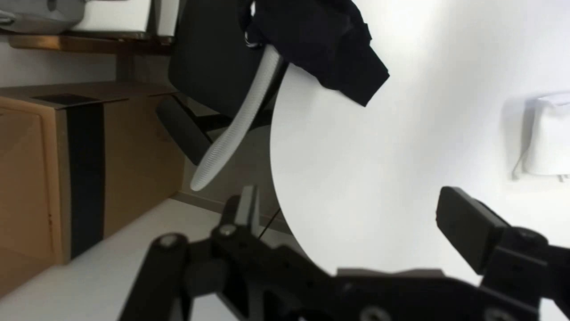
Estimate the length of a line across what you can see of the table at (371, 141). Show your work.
Physical span ≈ 54.7 cm
Endpoints: (270, 141), (518, 141)
Span in pixels = 518 - 270 = 248 px
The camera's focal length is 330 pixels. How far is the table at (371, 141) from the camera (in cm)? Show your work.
Depth = focal length · physical span / span in pixels = 330 · 54.7 / 248 = 72.8 cm
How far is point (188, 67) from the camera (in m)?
1.12
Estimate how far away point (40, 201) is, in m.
1.00
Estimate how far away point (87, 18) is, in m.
1.05
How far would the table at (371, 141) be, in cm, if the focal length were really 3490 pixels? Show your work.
Depth = focal length · physical span / span in pixels = 3490 · 54.7 / 248 = 769.8 cm
